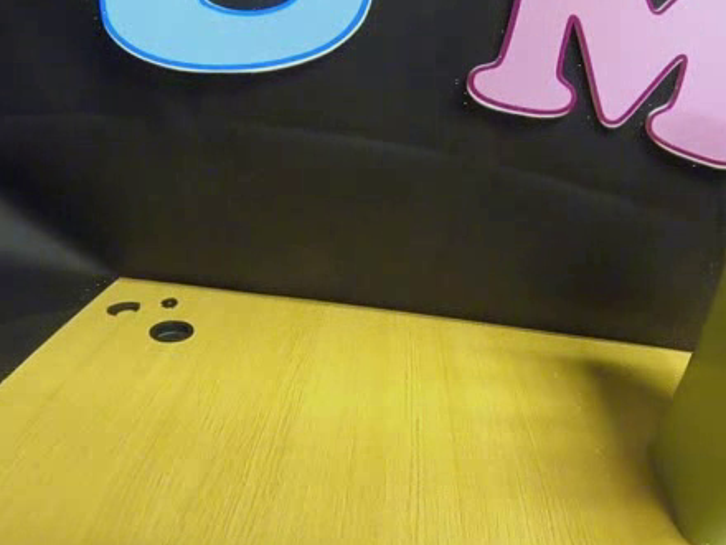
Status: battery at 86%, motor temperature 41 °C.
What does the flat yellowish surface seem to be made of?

It looks like wood, or a material with a wood-grain finish.

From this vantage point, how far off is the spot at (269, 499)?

~36.8 cm

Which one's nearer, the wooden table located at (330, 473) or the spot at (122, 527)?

The spot at (122, 527)

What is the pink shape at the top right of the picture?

A pink letter with a darker outline

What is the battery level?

The battery is at 86%.

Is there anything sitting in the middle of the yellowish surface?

No, it's empty there

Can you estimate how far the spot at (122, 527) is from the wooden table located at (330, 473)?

~17.8 cm

